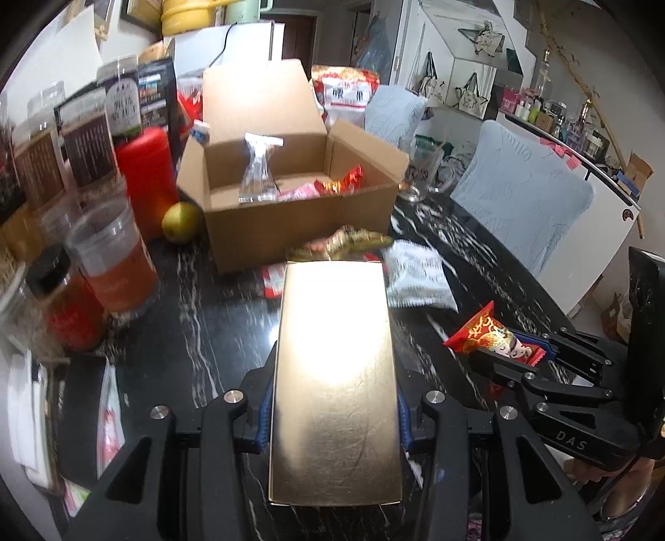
- How far is pixel [528, 212] from me, looking through this camera?
a) 57.0 centimeters
b) 32.1 centimeters
- a
- Which object lies further away from the lens, the open cardboard box seen at [291, 216] or the flat gold box seen at [335, 375]?
a) the open cardboard box
b) the flat gold box
- a
- How far back from the lens is pixel [287, 87]?
a) 188.5 centimeters
b) 41.7 centimeters
c) 401.0 centimeters
d) 88.6 centimeters
- b
- Compute the depth of pixel [399, 93] in camera coordinates.
a) 69.9 centimeters
b) 37.8 centimeters
- a
- So how far away from us is pixel [360, 348] in this picture?
a) 14.6 centimeters
b) 9.1 centimeters
- b
- Range to pixel [198, 212]?
a) 8.7 centimeters
b) 56.8 centimeters
c) 16.2 centimeters
d) 30.4 centimeters
- d
